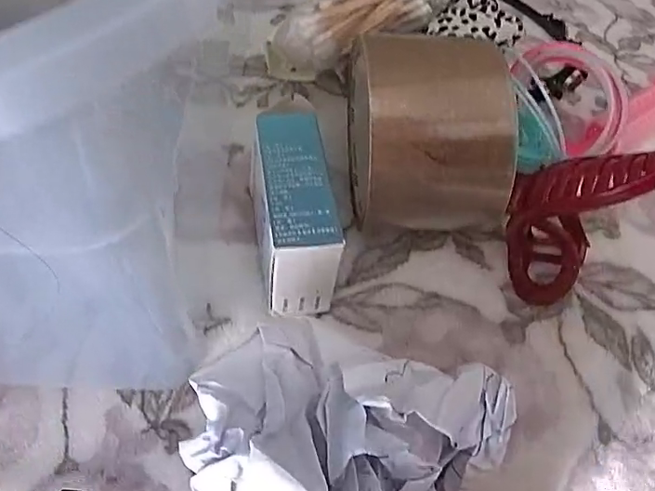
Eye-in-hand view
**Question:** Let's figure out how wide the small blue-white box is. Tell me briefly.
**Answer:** Looks like 0.029 m.

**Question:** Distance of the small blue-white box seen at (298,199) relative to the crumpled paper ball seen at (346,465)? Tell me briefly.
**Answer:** Just about 0.103 m.

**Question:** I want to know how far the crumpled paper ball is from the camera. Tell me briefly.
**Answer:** Estimated at 0.140 m.

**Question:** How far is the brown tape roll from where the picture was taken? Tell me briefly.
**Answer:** Depth: 0.190 m.

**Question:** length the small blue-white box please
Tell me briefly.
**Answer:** Probably 0.086 m.

